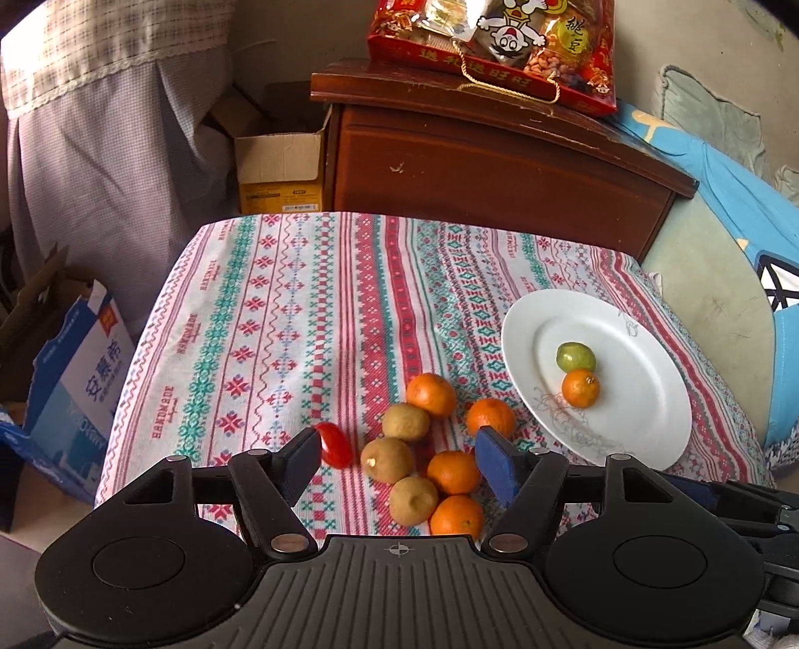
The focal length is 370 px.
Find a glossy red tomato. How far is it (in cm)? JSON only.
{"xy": [334, 445], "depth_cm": 20.7}
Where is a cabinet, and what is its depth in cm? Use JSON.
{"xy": [490, 165], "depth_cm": 36.1}
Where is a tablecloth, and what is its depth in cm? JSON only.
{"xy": [299, 310], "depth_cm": 29.7}
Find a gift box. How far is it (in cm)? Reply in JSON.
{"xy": [494, 45], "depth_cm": 39.6}
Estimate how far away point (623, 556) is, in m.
0.048
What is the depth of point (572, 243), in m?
0.428
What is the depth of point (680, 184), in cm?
35.2
